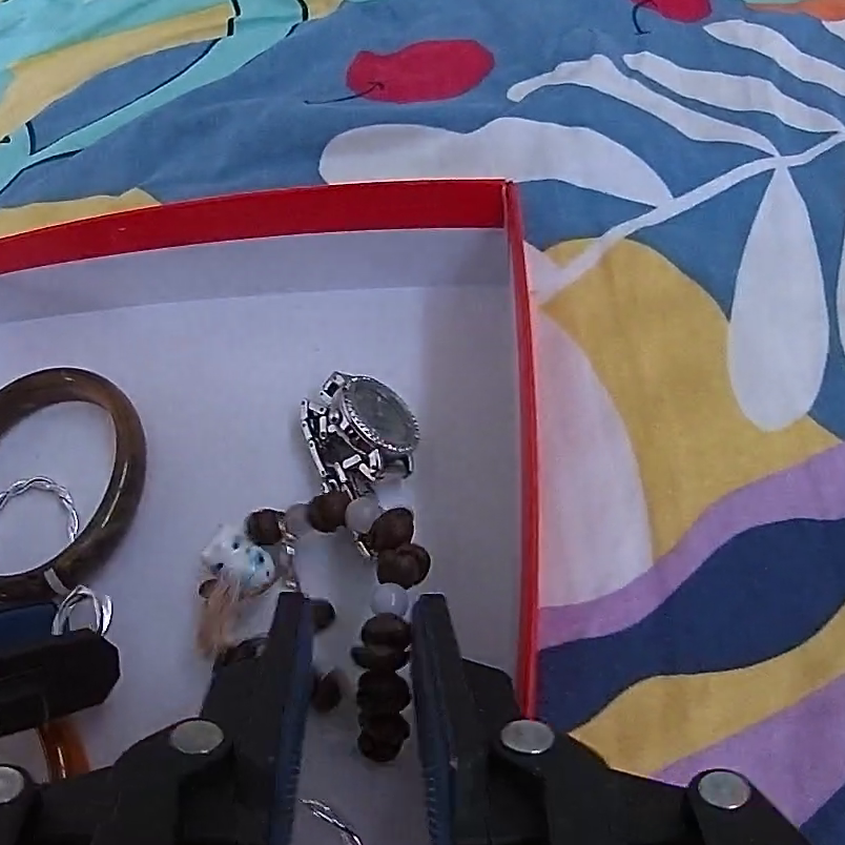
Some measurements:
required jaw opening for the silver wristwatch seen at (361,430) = 2.7 centimetres
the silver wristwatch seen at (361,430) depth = 15.4 centimetres
